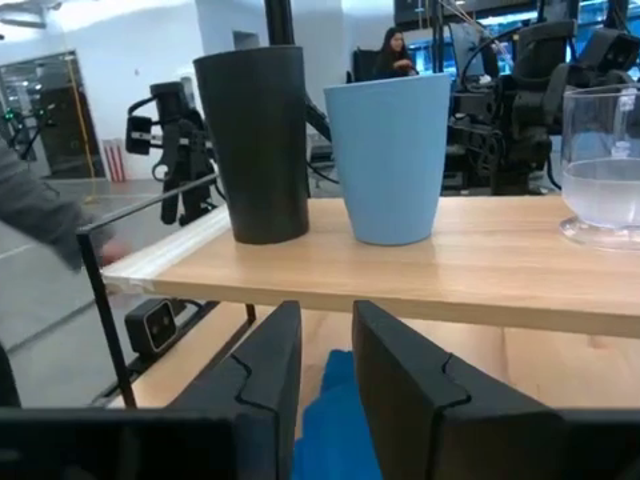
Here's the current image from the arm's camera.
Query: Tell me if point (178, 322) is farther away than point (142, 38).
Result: No
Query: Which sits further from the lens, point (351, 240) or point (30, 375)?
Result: point (30, 375)
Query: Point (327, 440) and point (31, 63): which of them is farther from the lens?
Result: point (31, 63)
